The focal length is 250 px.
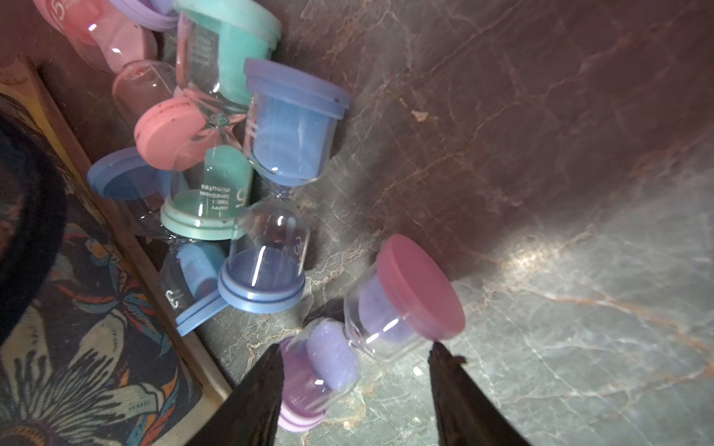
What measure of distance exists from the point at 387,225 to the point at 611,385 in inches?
4.57

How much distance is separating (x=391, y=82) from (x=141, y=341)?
18.7cm

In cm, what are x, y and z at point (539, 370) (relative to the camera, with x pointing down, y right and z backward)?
(6.6, 8.7, -11.7)

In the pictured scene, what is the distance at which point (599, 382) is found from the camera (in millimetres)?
109

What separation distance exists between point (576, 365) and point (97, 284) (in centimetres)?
23.2

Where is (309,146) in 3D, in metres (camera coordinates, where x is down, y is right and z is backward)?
(-0.028, -0.018, -0.103)

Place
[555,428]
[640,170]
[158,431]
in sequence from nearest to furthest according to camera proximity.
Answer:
[640,170] → [555,428] → [158,431]

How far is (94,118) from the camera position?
0.193m

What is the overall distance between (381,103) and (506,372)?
0.136 meters

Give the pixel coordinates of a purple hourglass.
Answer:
(386, 320)

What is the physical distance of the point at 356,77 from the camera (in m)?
0.119

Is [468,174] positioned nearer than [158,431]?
Yes

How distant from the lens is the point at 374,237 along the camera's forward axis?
13.3cm

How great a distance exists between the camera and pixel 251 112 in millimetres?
102

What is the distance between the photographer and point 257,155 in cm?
10.6

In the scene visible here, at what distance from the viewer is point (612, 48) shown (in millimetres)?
87

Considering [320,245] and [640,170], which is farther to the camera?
[320,245]

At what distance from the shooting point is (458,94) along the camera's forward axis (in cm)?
10.6
